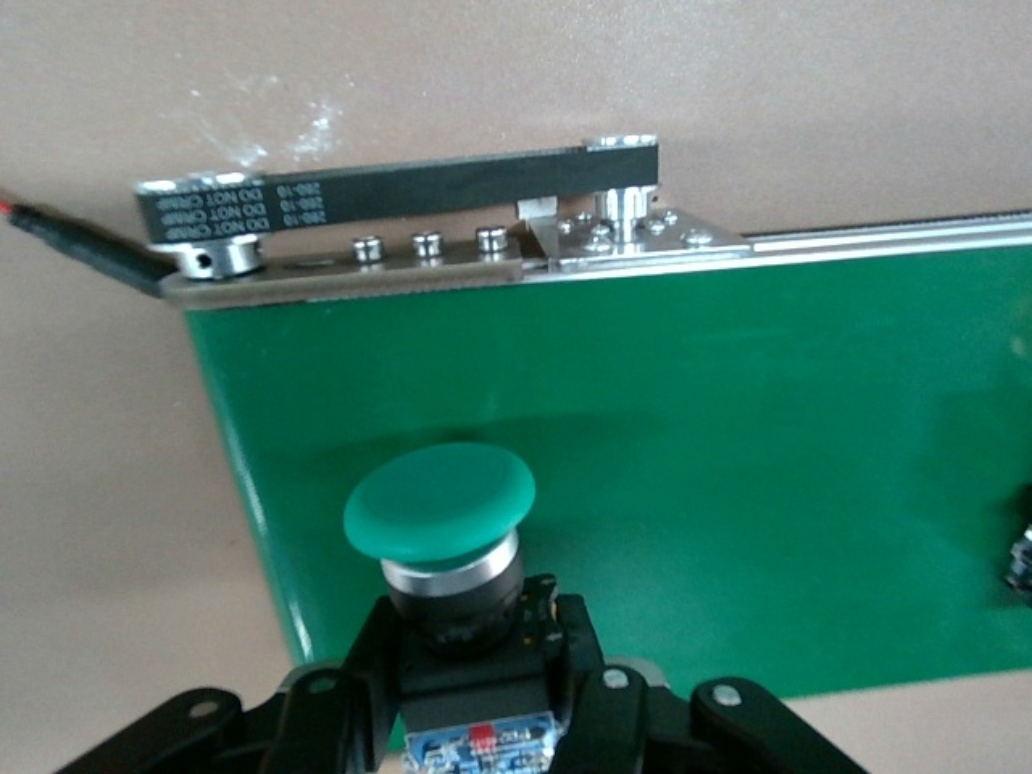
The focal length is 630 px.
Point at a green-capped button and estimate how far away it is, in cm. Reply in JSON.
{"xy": [439, 503], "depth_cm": 13.6}
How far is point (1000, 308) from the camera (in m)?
0.157
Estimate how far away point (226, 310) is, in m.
0.141
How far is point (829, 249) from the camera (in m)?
0.148
